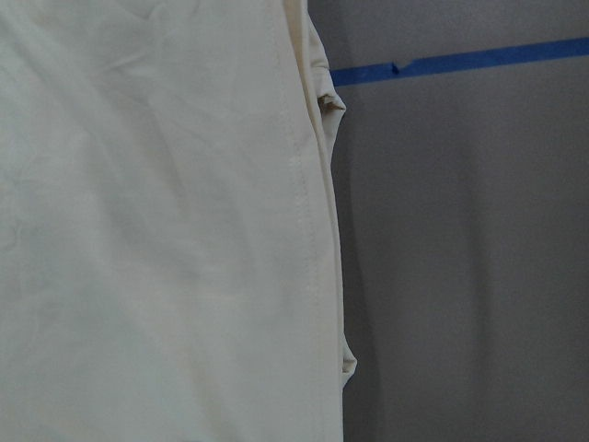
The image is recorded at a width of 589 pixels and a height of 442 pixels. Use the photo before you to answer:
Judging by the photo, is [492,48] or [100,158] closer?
[492,48]

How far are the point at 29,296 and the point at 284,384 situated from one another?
179 mm

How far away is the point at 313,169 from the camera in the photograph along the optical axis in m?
0.252

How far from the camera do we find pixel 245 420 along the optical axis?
0.256m

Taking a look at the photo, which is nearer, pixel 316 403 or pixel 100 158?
pixel 316 403

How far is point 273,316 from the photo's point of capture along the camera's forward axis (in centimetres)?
25.7

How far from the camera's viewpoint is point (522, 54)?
0.237 m

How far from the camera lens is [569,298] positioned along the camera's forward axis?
0.234 metres

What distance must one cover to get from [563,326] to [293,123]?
0.624 feet

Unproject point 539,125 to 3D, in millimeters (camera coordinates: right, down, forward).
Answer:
(136, -52, 236)

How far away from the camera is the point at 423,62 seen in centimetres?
24.5

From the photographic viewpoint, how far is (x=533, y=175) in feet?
0.778

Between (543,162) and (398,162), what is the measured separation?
79 mm

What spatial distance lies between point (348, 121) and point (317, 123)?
0.063 ft

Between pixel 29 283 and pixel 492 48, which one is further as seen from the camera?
pixel 29 283

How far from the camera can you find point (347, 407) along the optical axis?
254mm

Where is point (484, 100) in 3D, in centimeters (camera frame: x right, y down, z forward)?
(10.7, -6.7, 24.0)

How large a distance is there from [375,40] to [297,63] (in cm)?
4.8

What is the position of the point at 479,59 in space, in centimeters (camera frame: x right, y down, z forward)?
(10.4, -9.1, 24.0)

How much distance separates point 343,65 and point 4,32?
0.216 m

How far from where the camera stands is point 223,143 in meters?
0.260
